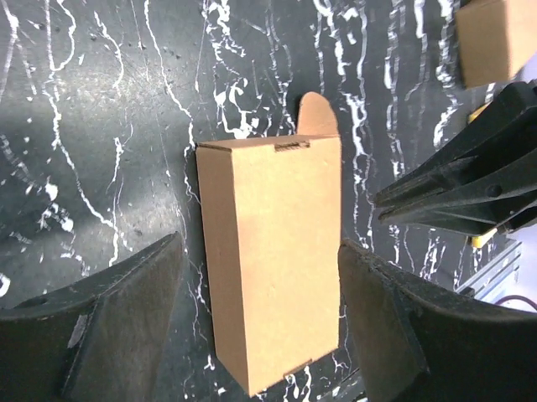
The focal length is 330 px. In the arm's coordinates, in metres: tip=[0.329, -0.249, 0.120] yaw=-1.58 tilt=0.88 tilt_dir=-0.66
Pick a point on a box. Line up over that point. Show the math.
Box: at (497, 29)
Going straight down, the gripper lands at: (173, 204)
Error right in the picture ≈ 0.358 m
Error up in the picture ≈ 0.161 m
Picture right, in the arm's axes = (cos(yaw), sin(yaw)) = (cos(-1.58), sin(-1.58)) = (-0.009, -1.000)
Picture up, in the arm's axes = (-sin(yaw), cos(yaw)) = (1.000, -0.009)
Move = error right × picture right + error up × picture up = 0.358 × (-0.009, -1.000) + 0.161 × (1.000, -0.009) = (0.158, -0.359) m
Goal = tip + move = (0.329, -0.249) + (0.158, -0.359) = (0.487, -0.608) m
Length of the move = √(0.158² + (-0.359)²) = 0.392 m
Already lined up (within 0.02 m)? 0.392 ≥ 0.02, so no
